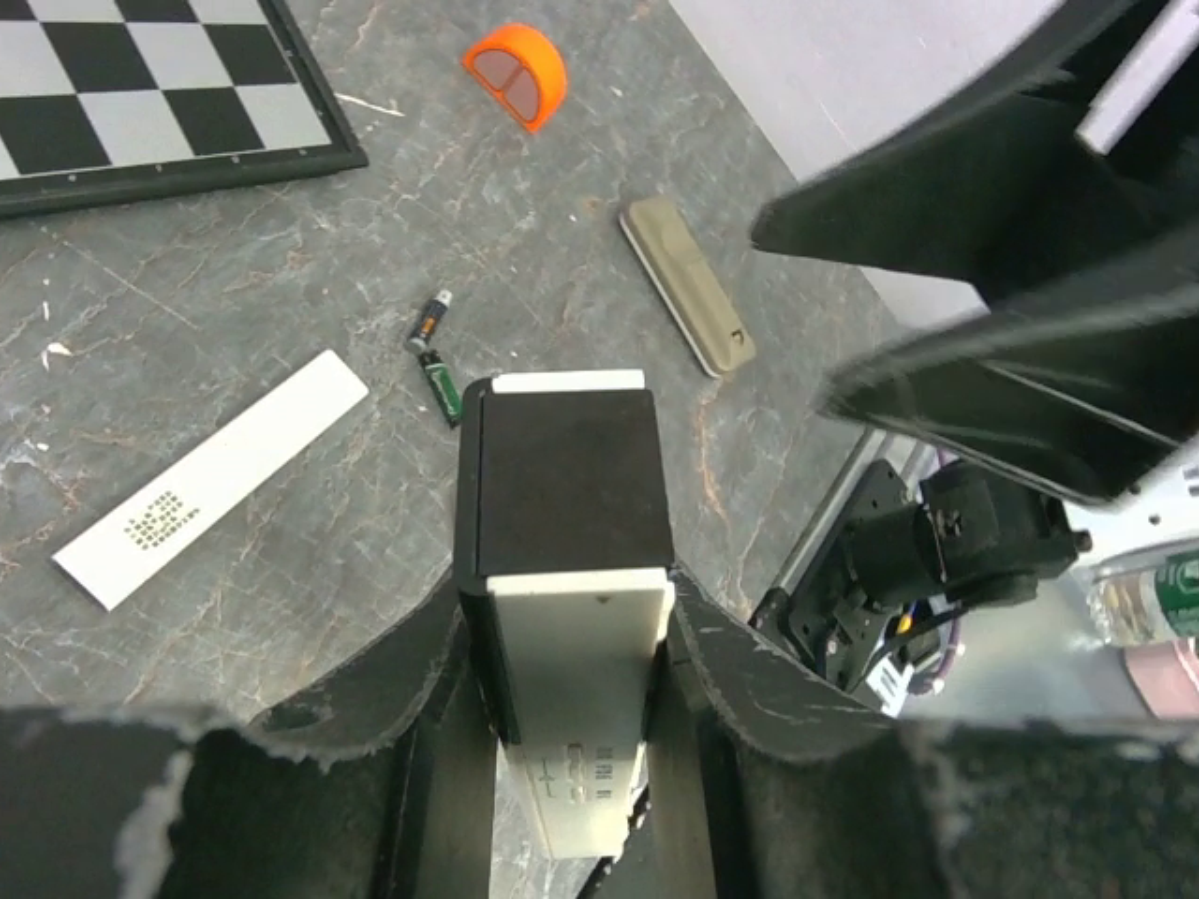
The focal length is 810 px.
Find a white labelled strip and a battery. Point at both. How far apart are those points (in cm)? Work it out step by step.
White labelled strip: pixel (160, 519), depth: about 32.3 cm
Battery: pixel (435, 308), depth: about 42.8 cm
Gap across the image: about 13.8 cm
Depth gap = 42.8 - 32.3 = 10.5 cm
Total distance = sqrt(gap across the image^2 + depth gap^2) = sqrt(13.8^2 + 10.5^2) = 17.3 cm
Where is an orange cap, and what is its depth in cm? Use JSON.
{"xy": [514, 64], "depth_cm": 52.1}
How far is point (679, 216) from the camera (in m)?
0.572
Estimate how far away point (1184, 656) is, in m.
0.735
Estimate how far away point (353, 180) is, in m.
0.438
